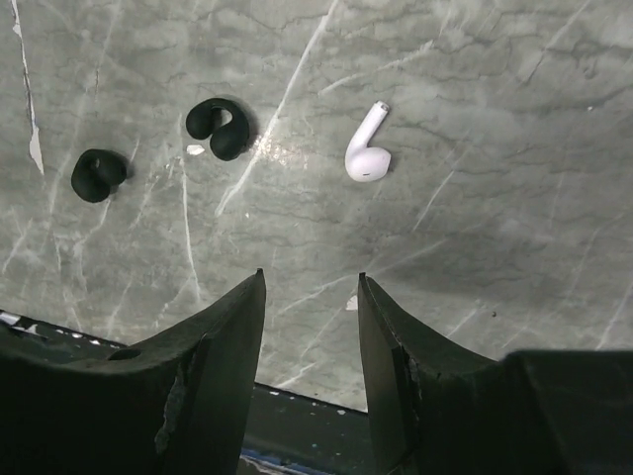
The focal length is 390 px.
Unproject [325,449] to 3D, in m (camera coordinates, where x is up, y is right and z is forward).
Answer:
(-0.136, 0.001, 0.245)

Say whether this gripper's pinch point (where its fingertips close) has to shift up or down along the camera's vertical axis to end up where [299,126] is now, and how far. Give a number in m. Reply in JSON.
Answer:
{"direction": "up", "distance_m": 0.065}

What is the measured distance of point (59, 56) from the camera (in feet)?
0.564

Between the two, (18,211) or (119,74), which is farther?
(18,211)

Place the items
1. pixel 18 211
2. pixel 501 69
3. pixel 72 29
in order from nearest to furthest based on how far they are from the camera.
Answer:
pixel 501 69 < pixel 72 29 < pixel 18 211

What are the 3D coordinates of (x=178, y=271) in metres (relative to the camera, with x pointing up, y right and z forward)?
(-0.020, -0.078, 0.210)

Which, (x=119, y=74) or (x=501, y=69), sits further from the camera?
(x=119, y=74)

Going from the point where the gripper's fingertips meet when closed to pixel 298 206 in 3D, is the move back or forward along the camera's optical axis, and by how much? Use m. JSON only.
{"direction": "forward", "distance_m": 0.031}

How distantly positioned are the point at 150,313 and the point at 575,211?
0.222 m

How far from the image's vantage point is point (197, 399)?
2.93 inches

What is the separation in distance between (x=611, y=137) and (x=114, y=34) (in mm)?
204

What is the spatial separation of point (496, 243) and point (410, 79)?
0.079 metres

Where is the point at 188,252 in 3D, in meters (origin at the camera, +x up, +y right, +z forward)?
(-0.009, -0.071, 0.203)

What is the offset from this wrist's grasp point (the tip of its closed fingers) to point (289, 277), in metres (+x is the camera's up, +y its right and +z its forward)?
(-0.003, -0.012, 0.048)

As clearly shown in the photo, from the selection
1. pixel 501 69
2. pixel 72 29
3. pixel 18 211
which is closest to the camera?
pixel 501 69

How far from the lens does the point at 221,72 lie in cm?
16.2

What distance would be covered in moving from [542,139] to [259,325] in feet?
0.423

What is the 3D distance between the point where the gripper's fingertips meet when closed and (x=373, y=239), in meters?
0.045

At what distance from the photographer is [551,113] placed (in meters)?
0.145

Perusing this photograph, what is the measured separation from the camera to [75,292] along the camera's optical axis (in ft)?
0.756

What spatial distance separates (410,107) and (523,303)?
10.4 cm

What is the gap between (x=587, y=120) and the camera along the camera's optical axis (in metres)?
0.144

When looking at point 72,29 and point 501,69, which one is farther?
point 72,29

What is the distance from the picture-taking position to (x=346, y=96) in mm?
157

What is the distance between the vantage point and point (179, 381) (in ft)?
0.217

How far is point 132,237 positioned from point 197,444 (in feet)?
0.514

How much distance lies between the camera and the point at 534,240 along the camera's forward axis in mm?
167
